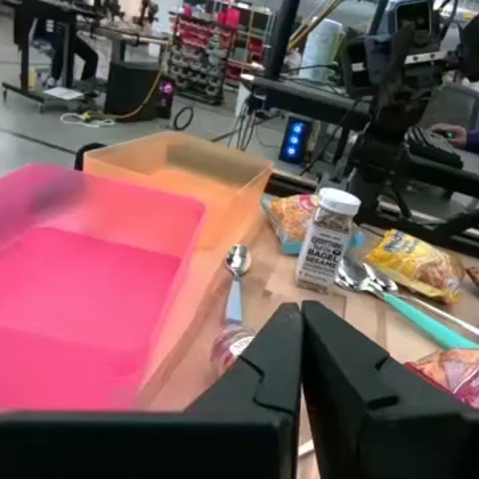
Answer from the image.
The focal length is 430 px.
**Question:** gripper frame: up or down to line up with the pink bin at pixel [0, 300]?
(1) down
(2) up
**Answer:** 1

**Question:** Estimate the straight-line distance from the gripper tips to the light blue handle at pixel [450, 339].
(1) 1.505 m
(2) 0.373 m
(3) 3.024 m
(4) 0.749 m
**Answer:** 2

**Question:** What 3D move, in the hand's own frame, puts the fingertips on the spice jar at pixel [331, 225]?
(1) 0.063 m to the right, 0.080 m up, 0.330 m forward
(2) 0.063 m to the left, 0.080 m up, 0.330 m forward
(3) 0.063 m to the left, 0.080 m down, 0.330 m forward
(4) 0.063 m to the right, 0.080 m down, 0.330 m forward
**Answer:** 4

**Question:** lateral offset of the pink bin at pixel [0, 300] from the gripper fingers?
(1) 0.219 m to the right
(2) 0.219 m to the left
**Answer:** 2

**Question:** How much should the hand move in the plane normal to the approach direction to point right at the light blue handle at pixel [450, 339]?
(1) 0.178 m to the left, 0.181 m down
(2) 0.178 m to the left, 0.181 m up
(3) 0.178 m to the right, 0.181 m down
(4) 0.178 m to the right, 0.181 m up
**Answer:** 3

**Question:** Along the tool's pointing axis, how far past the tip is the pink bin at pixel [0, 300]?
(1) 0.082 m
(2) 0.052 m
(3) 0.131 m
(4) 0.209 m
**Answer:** 4

